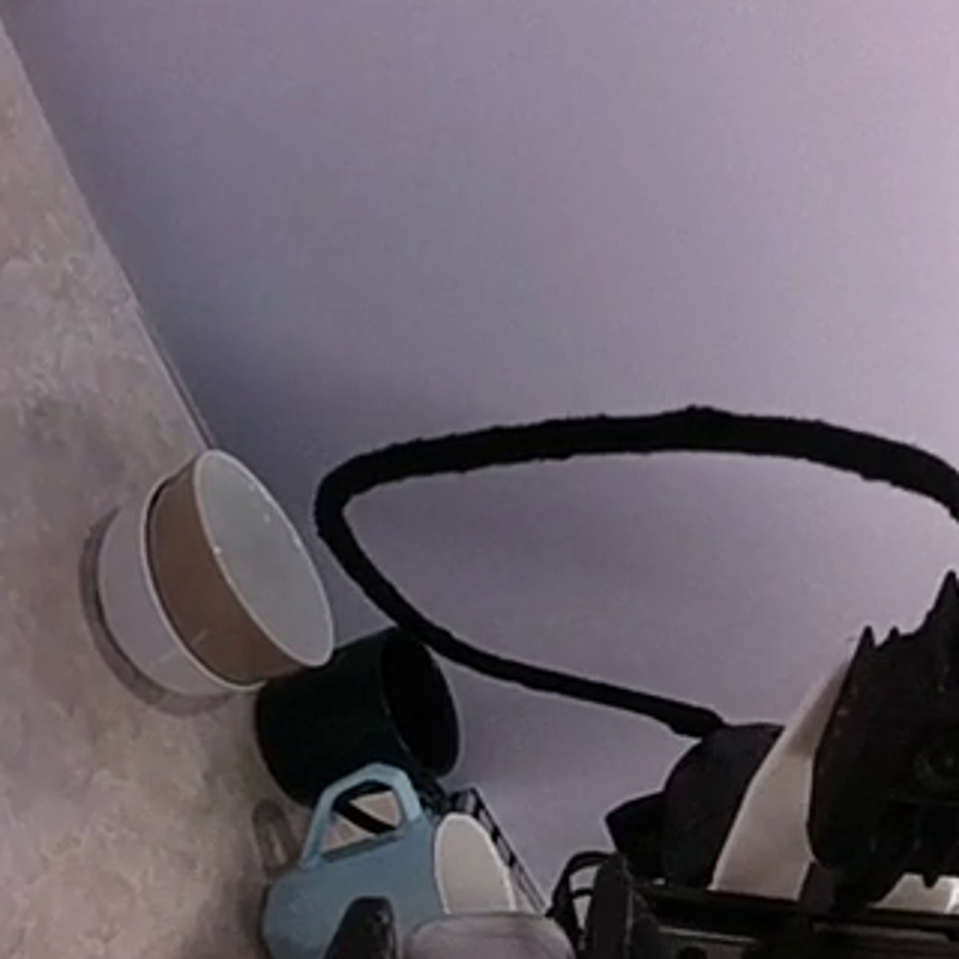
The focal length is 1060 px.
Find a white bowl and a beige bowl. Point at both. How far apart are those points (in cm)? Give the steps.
White bowl: at (139, 627), depth ≈ 46.0 cm
Beige bowl: at (241, 588), depth ≈ 45.2 cm
Difference across the image ≈ 5.5 cm
Depth difference = 46.0 − 45.2 = 0.8 cm
Straight-line distance = √(difference across the image² + depth difference²) = √(5.5² + 0.8²) = 5.6 cm
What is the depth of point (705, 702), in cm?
72.1
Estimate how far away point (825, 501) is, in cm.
67.2
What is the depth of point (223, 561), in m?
0.45
